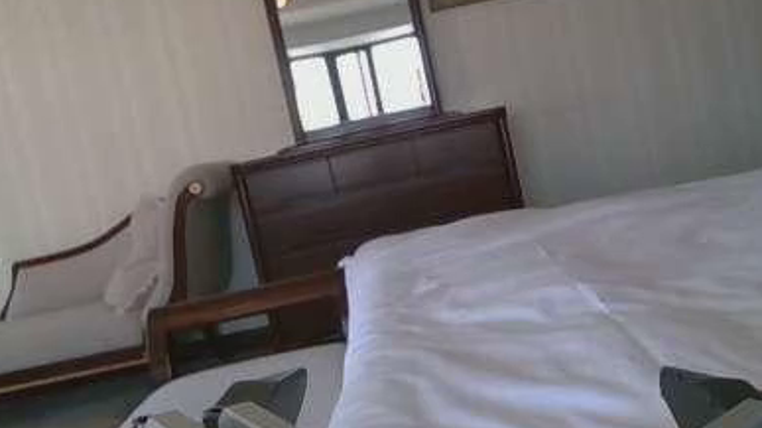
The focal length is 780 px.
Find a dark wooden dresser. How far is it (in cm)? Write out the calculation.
Position in the image: (317, 200)
Endpoints: (247, 223), (512, 160)
Size in the image = √((512 - 247)² + (223 - 160)²) = 272 px
Real size ≈ 112.1 cm
Depth = focal length · real size / size in the image = 780 · 112.1 / 272 = 321.5 cm
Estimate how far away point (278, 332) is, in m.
3.095
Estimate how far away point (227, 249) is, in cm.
342.2
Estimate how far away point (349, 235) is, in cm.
321.4
